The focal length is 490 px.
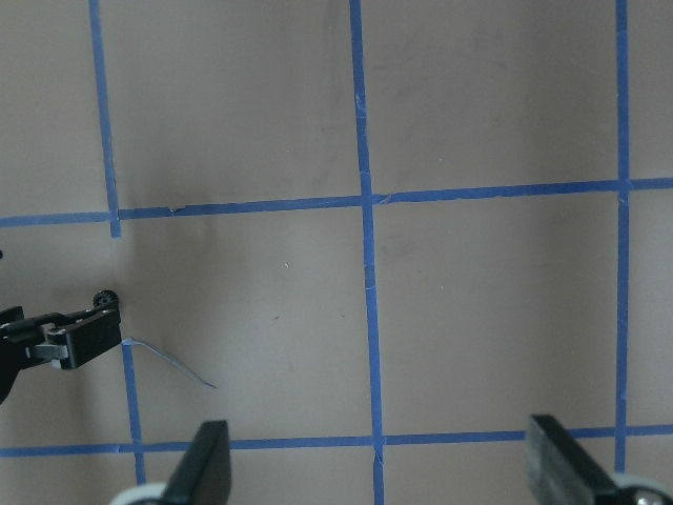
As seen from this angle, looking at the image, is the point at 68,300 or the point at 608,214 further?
the point at 68,300

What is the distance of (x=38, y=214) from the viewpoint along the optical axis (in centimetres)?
47.7

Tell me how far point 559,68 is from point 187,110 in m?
0.344

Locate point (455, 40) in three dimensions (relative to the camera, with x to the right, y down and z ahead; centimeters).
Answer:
(10.6, -19.2, 44.3)

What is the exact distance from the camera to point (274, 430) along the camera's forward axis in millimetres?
493

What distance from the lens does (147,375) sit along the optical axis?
0.491 m

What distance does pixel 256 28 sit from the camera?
448 mm

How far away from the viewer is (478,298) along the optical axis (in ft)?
1.539

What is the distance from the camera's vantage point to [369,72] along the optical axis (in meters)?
0.449

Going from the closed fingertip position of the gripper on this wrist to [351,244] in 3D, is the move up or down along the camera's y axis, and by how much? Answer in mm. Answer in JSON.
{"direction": "up", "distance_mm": 65}

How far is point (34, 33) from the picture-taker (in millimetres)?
456

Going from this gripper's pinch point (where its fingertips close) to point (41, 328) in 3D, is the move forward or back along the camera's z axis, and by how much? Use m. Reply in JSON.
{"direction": "forward", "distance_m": 0.208}

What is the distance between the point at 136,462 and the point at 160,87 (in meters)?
0.376

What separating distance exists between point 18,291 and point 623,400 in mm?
606

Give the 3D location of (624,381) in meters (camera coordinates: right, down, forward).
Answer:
(0.277, 0.125, 0.473)

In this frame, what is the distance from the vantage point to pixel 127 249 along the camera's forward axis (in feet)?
1.566

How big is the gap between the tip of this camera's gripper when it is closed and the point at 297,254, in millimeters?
320

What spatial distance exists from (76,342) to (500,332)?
0.370 meters

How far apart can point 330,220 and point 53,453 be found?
378 mm

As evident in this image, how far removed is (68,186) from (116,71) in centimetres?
12.0

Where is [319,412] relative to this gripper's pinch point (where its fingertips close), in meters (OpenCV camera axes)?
(-0.031, 0.103, 0.329)

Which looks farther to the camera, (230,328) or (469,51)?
(230,328)

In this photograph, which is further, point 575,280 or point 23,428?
point 23,428

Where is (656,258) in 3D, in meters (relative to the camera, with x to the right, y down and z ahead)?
(0.299, 0.005, 0.458)

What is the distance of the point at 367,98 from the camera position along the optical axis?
1.482 feet
